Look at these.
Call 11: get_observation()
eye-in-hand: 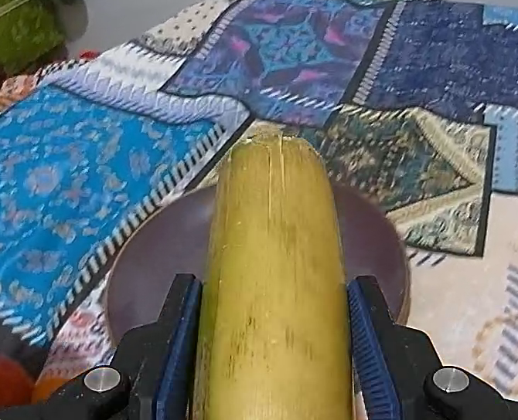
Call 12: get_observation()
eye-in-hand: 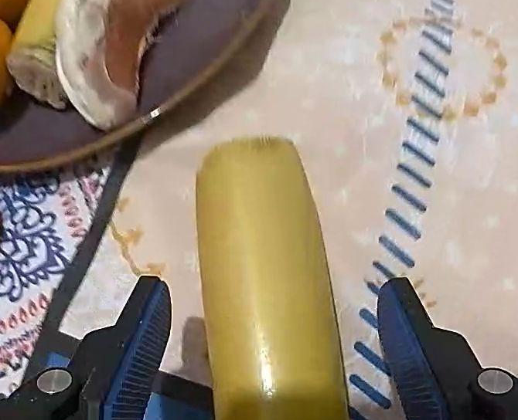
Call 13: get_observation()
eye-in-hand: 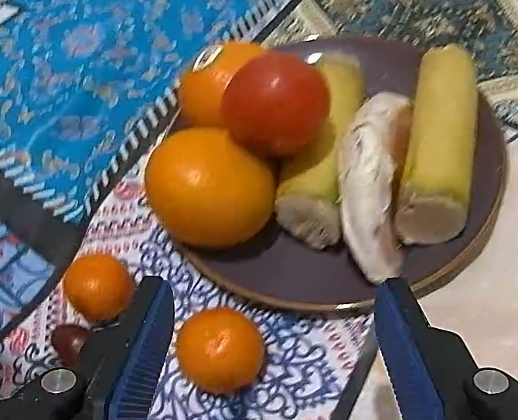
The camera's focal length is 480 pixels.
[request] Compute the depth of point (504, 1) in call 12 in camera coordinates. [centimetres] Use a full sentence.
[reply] The depth at point (504, 1) in call 12 is 19.0cm.
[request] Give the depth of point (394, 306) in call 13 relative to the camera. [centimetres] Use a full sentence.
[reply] Looking through the camera, point (394, 306) in call 13 is about 10.5cm away.
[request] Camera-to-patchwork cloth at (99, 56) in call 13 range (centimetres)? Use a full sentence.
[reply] The patchwork cloth at (99, 56) in call 13 sits 33.6cm from the camera.
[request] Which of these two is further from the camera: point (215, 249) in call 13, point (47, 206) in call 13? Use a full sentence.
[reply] Of point (215, 249) in call 13 and point (47, 206) in call 13, the one with the larger depth is point (47, 206) in call 13.
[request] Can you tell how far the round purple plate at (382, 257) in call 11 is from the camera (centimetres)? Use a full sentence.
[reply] The round purple plate at (382, 257) in call 11 sits 29.2cm from the camera.
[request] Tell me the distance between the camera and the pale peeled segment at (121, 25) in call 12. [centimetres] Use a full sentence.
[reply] Along the camera's viewing axis, the pale peeled segment at (121, 25) in call 12 is 17.3cm out.
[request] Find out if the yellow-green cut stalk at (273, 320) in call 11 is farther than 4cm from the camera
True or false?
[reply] True.
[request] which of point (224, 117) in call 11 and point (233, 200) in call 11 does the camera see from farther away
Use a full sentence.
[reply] Of point (224, 117) in call 11 and point (233, 200) in call 11, the camera is farther from point (224, 117) in call 11.
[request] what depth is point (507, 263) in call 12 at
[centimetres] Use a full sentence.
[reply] The depth at point (507, 263) in call 12 is 14.2cm.
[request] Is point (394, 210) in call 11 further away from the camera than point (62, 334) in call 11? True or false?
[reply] True.
